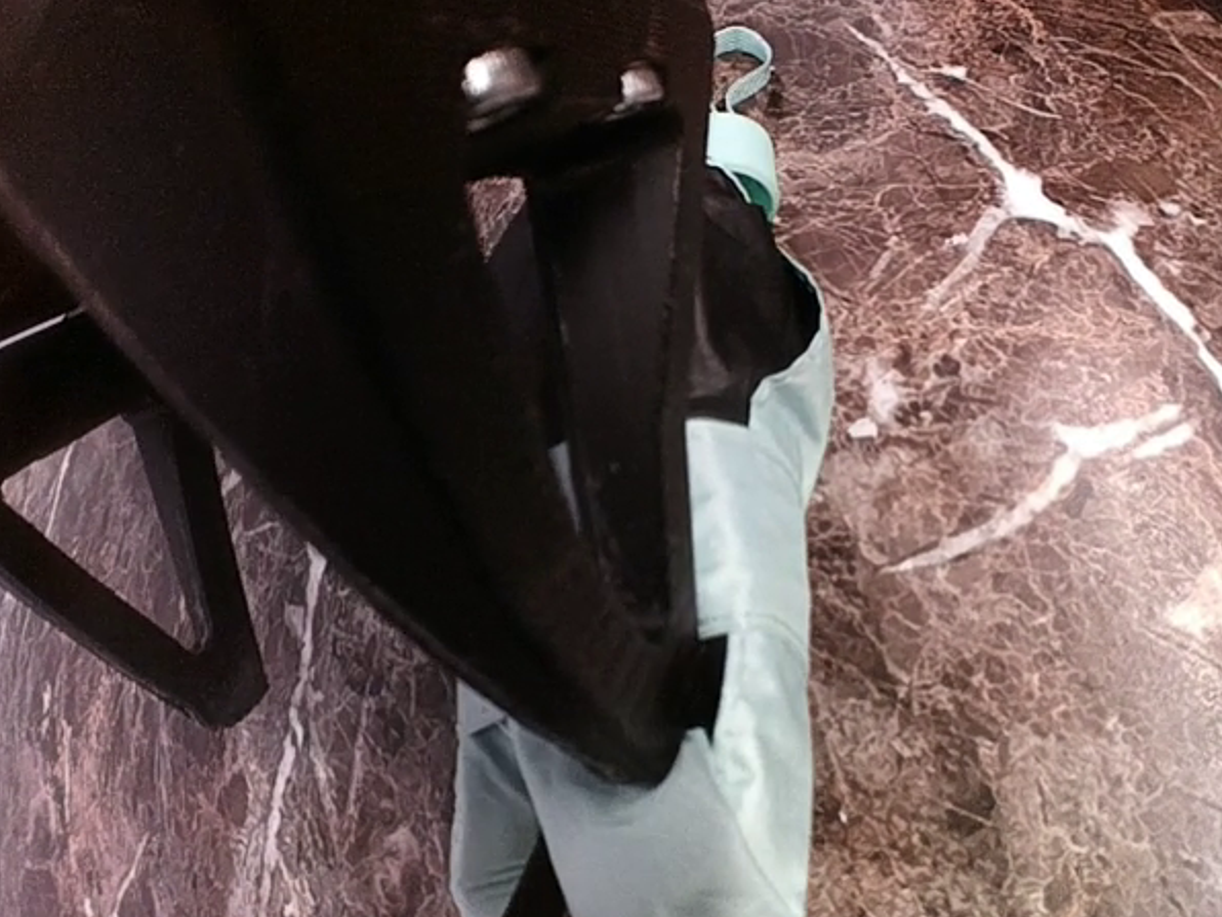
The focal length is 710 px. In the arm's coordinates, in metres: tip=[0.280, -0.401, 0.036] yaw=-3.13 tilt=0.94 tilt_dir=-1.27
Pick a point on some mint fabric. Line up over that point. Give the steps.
Mint fabric: at (765, 639)
Spot straight below the gripper: (644, 827)
Error right in the image ≈ 0.024 m
Error up in the image ≈ 0.022 m
Image right, in the arm's axes = (cos(yaw), sin(yaw)) = (cos(-3.13), sin(-3.13)) = (-1.000, -0.012)
Image up, in the arm's axes = (-sin(yaw), cos(yaw)) = (0.012, -1.000)
Move = error right × image right + error up × image up = 0.024 × (-1.000, -0.012) + 0.022 × (0.012, -1.000) = (-0.024, -0.022) m
Goal = tip + move = (0.280, -0.401) + (-0.024, -0.022) = (0.256, -0.423) m
Distance to move = √((-0.024)² + (-0.022)²) = 0.033 m
Lined up before the move (within 0.02 m)? 0.033 ≥ 0.02, so no
